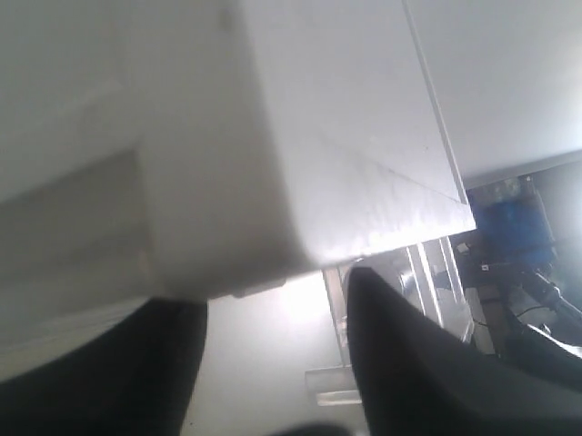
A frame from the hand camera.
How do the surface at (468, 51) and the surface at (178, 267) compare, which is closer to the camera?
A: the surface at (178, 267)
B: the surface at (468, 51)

A

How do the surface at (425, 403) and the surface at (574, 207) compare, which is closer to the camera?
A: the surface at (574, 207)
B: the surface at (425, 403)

B

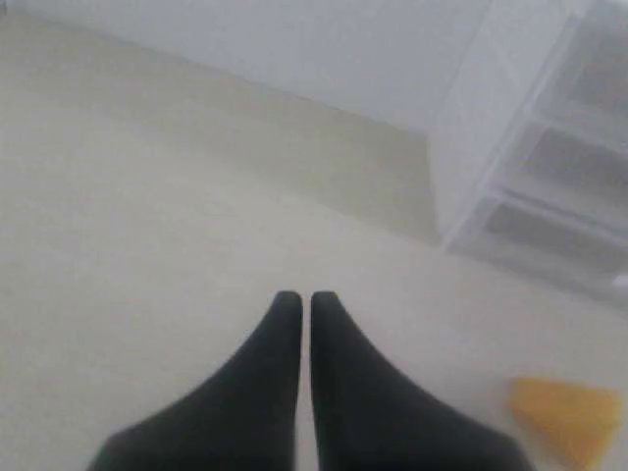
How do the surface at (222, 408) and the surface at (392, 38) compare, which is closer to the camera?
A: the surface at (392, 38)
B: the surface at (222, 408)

B

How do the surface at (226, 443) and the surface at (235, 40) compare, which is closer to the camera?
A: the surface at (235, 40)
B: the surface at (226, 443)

B

